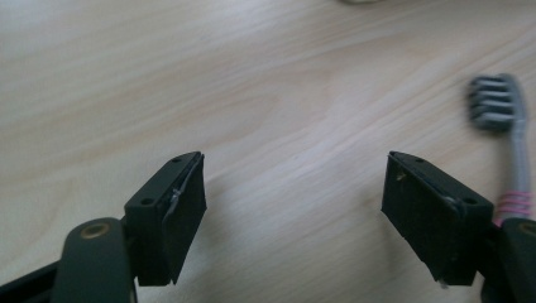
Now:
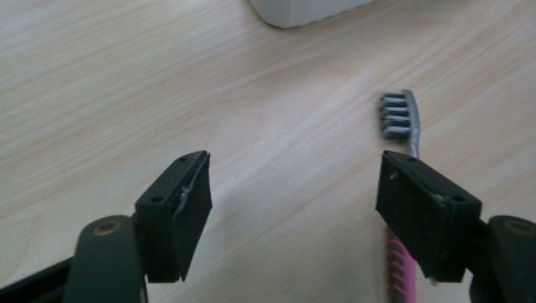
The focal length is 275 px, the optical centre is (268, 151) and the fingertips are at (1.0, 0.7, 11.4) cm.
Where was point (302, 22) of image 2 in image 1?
out of view
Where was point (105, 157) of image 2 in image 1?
[149, 123]
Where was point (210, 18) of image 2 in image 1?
out of view
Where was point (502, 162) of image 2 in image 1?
out of view
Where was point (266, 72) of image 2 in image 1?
[334, 47]
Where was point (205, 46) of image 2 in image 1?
[266, 15]
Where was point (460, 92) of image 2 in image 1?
out of view
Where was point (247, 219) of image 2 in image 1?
[307, 207]
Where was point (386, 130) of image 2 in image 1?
[480, 118]
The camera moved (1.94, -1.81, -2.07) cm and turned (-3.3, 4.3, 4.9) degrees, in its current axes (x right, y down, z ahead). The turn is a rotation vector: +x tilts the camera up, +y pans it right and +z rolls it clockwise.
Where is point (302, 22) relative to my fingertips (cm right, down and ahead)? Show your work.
Match in image 1: out of view, so can't triangulate
Estimated depth ≈ 16.4 cm
Right of the camera = (x - centre x) * depth / focal length = (302 - 268) * 16.4 / 275 = 2.0 cm
Down from the camera = (y - centre y) * depth / focal length = (22 - 151) * 16.4 / 275 = -7.7 cm
Offset = (right, down, depth) - fingertips = (2.0, -7.7, 16.4) - (1.0, 0.7, 11.4) = (1.0, -8.4, 5.0) cm
Between the fingers? no
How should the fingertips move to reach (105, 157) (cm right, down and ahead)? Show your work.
Match in image 1: (149, 123)
Lens distortion: small
With the camera's turn undone = (149, 123) rotated by (3.3, -4.3, -4.9) degrees = (120, 117)
Shift in y = 117 - 157 = -40 px
Pixels from centre = 117 - 151 = -34 px
Depth = (focal length * move down - pixels from centre * move ahead) / shift = (275 * (-1.81) - (-34) * (-2.07)) / (-40) = (-497.75 - 70.38) / (-40) = -568.13 / (-40) = 14.2 cm
Right of the camera = (x - centre x) * depth / focal length = (105 - 268) * 14.2 / 275 = -8.4 cm
Down from the camera = (y - centre y) * depth / focal length = (157 - 151) * 14.2 / 275 = 0.3 cm
Offset = (right, down, depth) - fingertips = (-8.4, 0.3, 14.2) - (1.0, 0.7, 11.4) = (-9.4, -0.4, 2.8) cm
Between the fingers? no
